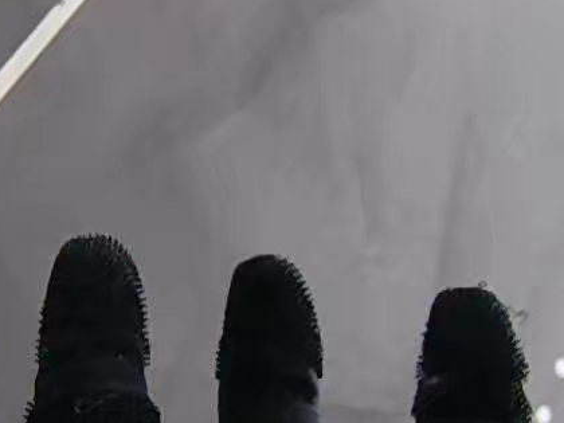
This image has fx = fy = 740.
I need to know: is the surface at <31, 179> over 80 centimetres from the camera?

No

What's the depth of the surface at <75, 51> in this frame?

About 52.5 centimetres

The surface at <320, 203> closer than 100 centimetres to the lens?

Yes

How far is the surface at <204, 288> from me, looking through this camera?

About 56.5 centimetres

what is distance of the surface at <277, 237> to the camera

About 60.4 centimetres

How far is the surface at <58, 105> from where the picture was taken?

About 51.5 centimetres

